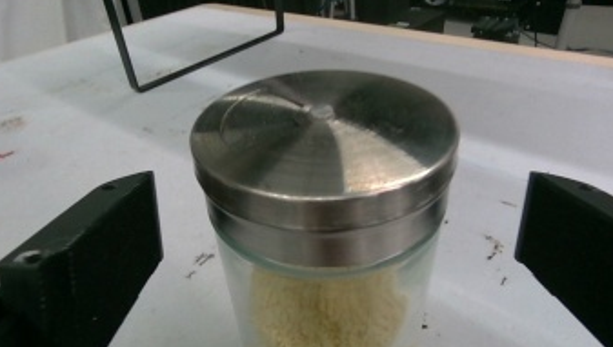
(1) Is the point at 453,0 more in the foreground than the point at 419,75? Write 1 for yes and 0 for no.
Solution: 0
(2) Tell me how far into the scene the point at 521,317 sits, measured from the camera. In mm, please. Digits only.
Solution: 150
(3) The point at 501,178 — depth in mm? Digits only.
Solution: 219
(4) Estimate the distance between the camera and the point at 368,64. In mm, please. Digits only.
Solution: 369
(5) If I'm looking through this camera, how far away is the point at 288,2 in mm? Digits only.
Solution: 1944
